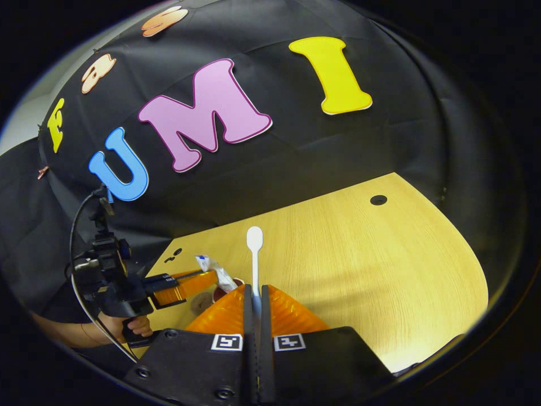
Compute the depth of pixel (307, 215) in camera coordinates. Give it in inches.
23.0
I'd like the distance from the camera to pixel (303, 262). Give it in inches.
16.1
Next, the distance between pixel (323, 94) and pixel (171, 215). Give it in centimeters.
77.6
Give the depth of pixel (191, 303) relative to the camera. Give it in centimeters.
41.2
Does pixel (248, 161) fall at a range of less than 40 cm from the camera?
No.
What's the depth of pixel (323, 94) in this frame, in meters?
0.415
